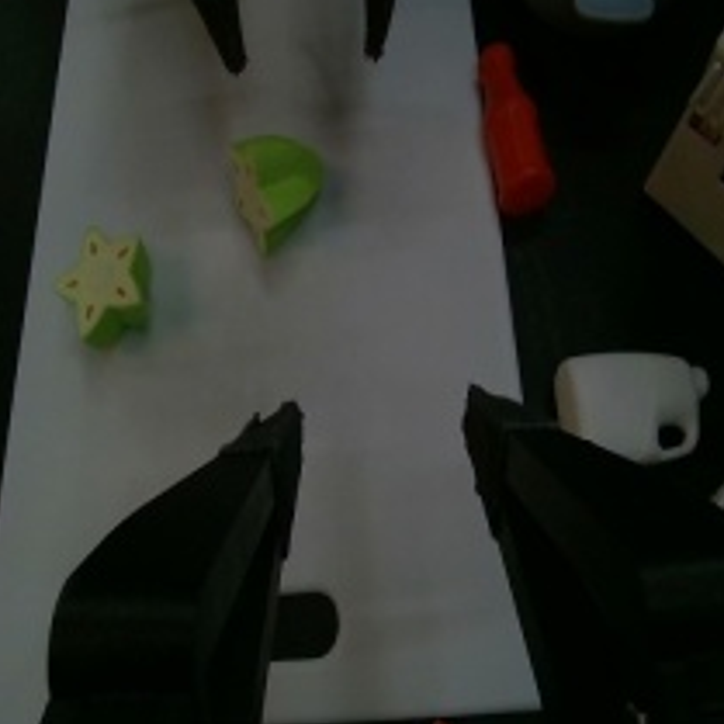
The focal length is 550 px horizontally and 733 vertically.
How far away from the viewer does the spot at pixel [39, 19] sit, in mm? 355 millimetres.
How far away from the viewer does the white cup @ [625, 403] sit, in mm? 233 millimetres.
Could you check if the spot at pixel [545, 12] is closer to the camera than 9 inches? No.
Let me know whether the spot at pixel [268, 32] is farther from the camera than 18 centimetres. Yes.
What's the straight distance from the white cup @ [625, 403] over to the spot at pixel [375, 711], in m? 0.142 metres.
